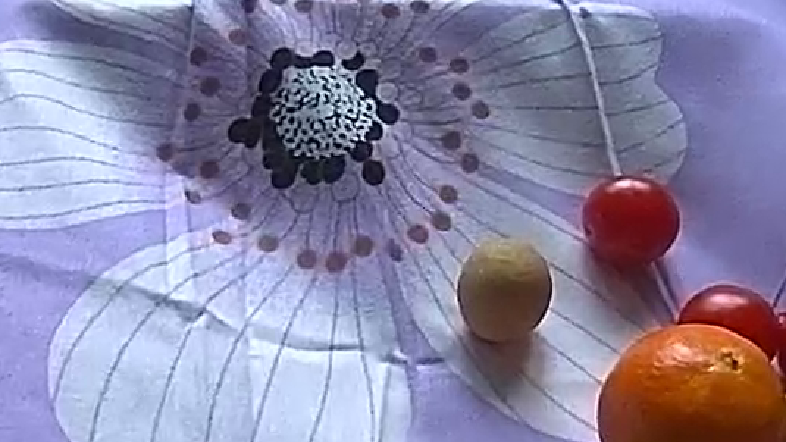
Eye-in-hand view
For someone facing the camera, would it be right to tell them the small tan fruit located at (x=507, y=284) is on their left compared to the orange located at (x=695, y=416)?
No
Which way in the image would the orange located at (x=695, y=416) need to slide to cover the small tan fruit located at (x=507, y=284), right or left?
Left
